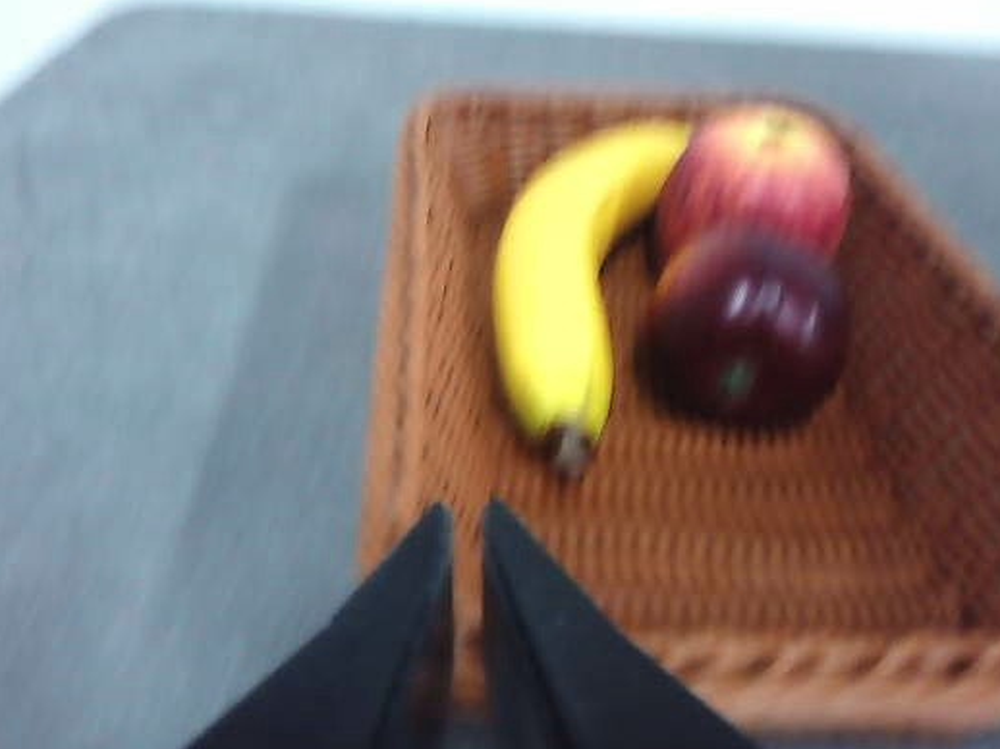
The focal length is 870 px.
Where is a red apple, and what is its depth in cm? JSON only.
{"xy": [759, 174], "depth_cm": 32.3}
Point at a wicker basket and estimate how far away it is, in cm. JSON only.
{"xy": [417, 317], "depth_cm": 25.6}
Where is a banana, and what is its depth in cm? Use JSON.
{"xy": [556, 288], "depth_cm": 30.2}
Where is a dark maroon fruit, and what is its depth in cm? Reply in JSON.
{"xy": [744, 329], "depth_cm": 27.7}
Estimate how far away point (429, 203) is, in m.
0.318
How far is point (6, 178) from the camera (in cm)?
44.8
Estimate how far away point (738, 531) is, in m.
0.272
